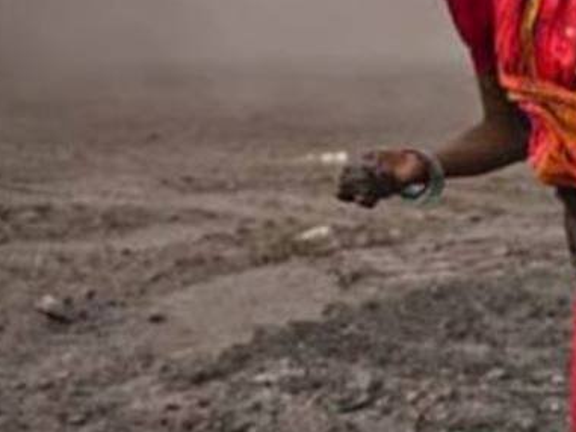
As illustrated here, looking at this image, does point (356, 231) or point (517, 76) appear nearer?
point (517, 76)

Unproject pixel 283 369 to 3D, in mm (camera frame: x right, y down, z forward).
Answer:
(-13, 438, 5244)

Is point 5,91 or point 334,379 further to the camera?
point 5,91

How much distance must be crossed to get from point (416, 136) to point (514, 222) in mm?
3659

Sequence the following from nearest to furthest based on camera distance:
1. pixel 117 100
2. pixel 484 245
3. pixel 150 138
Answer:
pixel 484 245
pixel 150 138
pixel 117 100

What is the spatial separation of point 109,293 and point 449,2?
3913 mm

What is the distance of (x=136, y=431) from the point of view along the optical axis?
16.1 ft

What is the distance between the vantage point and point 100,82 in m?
14.8

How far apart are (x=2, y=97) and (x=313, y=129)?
2.84 m

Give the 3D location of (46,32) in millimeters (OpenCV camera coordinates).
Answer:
(-2386, -1812, 18235)

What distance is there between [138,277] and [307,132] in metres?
4.86

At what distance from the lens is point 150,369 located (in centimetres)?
555

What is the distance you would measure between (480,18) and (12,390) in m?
2.96

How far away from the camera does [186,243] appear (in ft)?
24.4

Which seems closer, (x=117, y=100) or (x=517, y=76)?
(x=517, y=76)

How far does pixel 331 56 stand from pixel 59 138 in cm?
750

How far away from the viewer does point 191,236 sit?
302 inches

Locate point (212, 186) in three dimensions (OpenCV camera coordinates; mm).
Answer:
(-372, -145, 9069)

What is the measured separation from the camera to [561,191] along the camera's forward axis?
2.81m

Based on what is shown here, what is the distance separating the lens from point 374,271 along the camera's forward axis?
6.69 m

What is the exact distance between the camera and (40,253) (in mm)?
7248

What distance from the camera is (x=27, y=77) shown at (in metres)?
15.0

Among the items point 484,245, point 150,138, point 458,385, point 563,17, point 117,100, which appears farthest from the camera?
point 117,100
